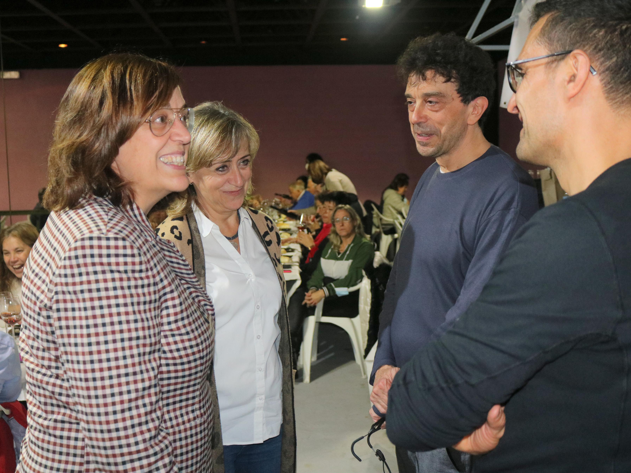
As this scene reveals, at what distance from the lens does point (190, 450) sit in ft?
3.58

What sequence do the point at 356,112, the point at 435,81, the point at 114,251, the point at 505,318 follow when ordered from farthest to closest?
1. the point at 356,112
2. the point at 435,81
3. the point at 114,251
4. the point at 505,318

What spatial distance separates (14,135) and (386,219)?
7.77 metres

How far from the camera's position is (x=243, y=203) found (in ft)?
5.93

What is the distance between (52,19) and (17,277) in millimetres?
6848

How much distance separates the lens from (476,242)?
1423 millimetres

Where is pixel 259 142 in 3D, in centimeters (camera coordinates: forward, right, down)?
(178, -19, -33)

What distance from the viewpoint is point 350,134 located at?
11.1 metres

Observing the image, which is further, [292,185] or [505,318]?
[292,185]

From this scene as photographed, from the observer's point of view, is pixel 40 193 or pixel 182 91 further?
pixel 40 193

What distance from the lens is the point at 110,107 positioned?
1029mm

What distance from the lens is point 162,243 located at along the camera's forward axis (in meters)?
1.19

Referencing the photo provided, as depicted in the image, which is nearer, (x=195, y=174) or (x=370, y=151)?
(x=195, y=174)

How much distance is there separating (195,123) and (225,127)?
100 mm

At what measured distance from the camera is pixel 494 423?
77 centimetres

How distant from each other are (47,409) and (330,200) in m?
4.55

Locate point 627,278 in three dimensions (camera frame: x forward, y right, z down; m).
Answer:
(0.66, 0.41, 0.06)

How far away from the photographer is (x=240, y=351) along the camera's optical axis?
154cm

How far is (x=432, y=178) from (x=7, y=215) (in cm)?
508

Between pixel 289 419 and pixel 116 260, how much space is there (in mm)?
970

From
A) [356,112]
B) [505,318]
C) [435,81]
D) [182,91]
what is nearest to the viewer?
[505,318]

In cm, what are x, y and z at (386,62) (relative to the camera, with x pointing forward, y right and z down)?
(1089, 152, -372)

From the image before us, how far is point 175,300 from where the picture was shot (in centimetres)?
102
